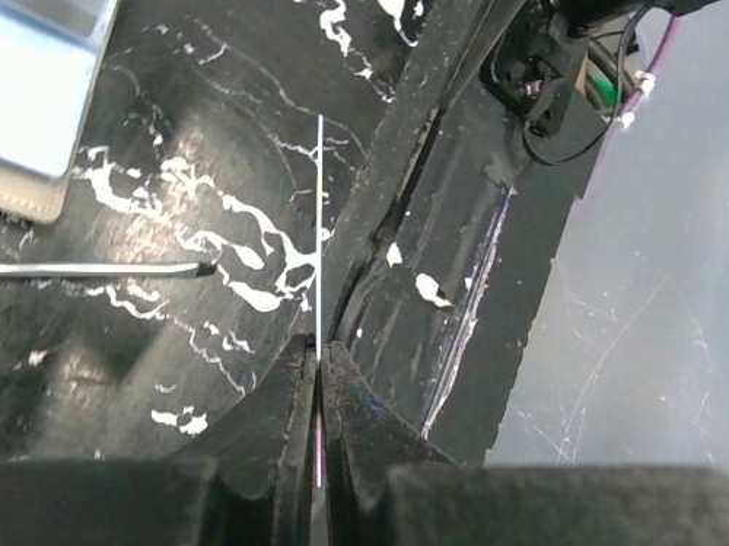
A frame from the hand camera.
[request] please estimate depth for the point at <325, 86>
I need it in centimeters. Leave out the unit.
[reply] 31.6
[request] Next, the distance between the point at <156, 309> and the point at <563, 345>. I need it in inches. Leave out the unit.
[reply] 10.6
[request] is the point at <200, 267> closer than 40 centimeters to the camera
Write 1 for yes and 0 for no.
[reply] 1
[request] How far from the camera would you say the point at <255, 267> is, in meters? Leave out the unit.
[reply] 0.291
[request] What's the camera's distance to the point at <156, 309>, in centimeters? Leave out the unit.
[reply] 26.3
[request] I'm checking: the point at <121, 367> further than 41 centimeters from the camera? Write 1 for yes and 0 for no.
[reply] 0
